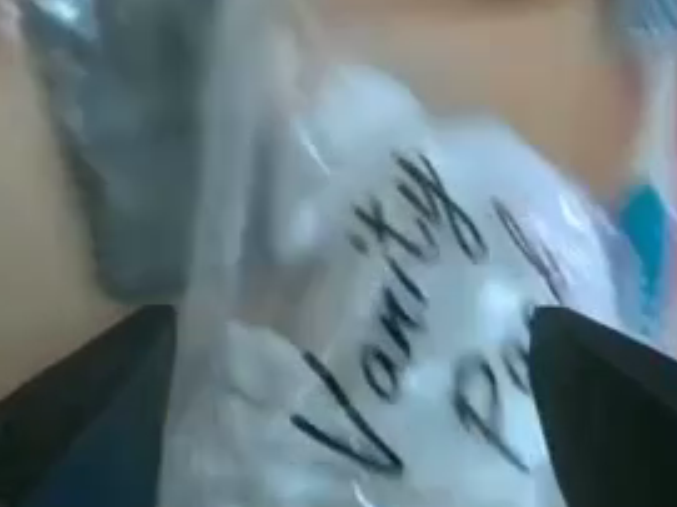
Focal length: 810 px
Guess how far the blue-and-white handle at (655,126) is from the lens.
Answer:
approximately 20.3 cm
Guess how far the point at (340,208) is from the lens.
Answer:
approximately 13.1 cm
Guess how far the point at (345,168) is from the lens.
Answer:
approximately 13.3 cm
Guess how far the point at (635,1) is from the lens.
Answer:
approximately 20.2 cm
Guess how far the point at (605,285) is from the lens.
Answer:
approximately 17.3 cm
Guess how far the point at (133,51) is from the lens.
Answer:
approximately 11.4 cm
